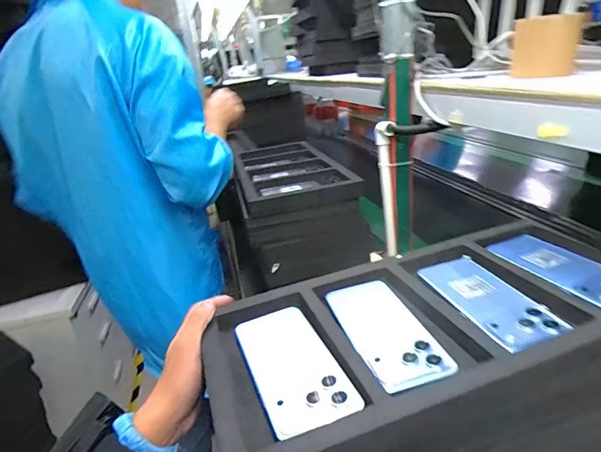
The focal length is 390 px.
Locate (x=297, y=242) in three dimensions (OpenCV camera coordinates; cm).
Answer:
(-0.6, 3.1, 72.0)

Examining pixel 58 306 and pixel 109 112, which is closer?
pixel 109 112

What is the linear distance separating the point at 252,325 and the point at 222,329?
0.248 metres

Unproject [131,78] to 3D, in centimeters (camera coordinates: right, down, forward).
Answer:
(-27.7, -24.2, 64.0)

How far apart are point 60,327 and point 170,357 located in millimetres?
1195

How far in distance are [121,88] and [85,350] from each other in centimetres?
123.2

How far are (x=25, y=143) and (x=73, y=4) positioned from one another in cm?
39.1

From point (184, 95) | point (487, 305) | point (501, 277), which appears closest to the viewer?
point (487, 305)

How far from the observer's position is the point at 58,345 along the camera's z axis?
4.597 ft

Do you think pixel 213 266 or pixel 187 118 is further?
pixel 213 266

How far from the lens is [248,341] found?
66.4cm

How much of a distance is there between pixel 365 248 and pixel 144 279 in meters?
0.452

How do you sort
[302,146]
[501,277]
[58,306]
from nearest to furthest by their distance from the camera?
[501,277]
[302,146]
[58,306]

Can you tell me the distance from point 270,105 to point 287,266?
1.175 meters

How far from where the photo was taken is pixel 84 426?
0.366 metres

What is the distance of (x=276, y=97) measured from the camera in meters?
1.729

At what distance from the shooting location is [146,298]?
793mm

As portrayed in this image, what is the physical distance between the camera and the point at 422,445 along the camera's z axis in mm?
324

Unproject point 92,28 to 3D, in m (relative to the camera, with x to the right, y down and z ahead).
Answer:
(-0.336, -0.318, 0.629)

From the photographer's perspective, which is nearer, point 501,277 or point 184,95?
point 501,277

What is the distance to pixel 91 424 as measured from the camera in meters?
0.368

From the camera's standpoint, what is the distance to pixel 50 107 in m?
0.762

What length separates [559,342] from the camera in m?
0.332
